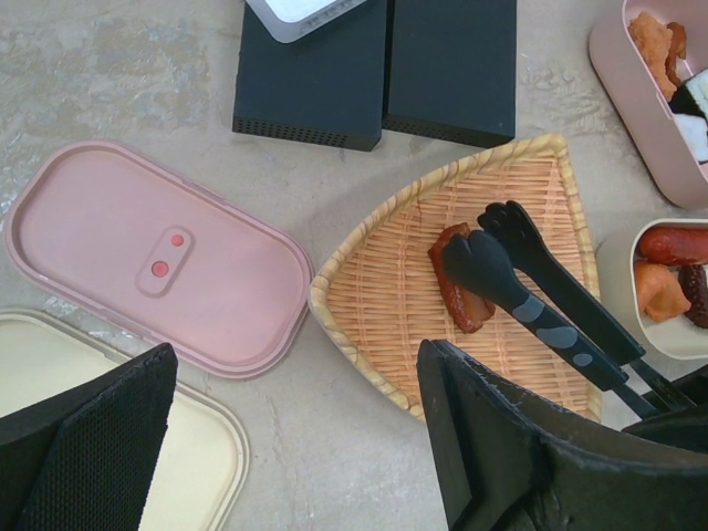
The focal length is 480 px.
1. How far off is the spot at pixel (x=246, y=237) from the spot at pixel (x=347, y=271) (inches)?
3.0 in
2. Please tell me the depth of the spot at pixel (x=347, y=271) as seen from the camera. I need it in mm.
285 mm
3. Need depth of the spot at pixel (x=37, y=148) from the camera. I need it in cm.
28.8 cm
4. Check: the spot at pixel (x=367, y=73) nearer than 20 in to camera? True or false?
true
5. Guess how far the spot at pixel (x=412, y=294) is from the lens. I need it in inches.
12.9 in
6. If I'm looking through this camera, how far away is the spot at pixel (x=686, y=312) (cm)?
39.1 cm
